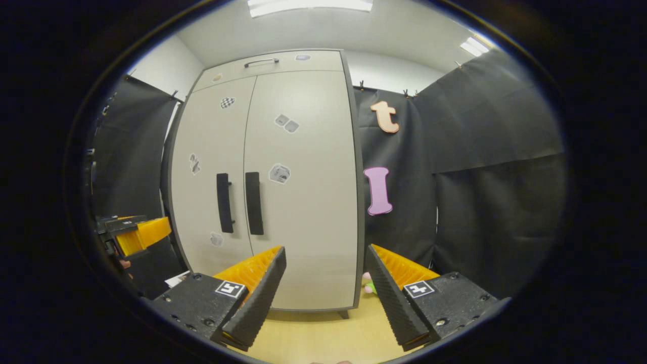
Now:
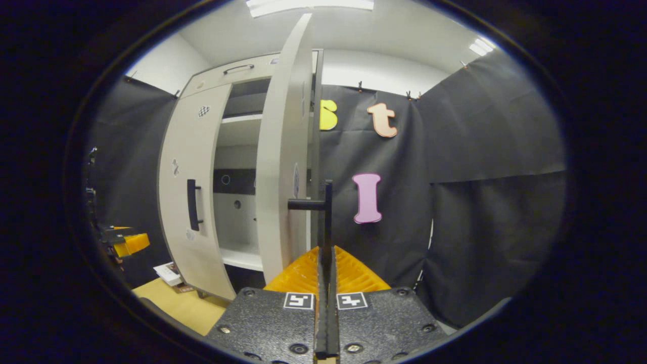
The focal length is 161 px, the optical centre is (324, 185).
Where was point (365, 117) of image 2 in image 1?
[369, 114]
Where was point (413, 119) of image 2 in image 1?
[412, 115]
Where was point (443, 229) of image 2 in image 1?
[448, 215]
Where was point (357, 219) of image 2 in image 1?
[370, 211]
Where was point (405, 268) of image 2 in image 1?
[418, 256]
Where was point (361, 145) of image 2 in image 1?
[368, 141]
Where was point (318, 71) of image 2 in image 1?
[345, 67]
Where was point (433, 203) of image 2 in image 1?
[436, 193]
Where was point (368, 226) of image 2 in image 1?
[380, 217]
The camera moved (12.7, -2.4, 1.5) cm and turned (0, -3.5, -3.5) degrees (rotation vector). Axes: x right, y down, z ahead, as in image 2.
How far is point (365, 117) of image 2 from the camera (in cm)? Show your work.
Same point in image 1: (369, 114)
Lens distortion: too large to triangulate
Depth ≈ 90.7 cm
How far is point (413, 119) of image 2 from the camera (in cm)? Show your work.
Same point in image 1: (412, 115)
Lens distortion: too large to triangulate
Depth ≈ 90.1 cm
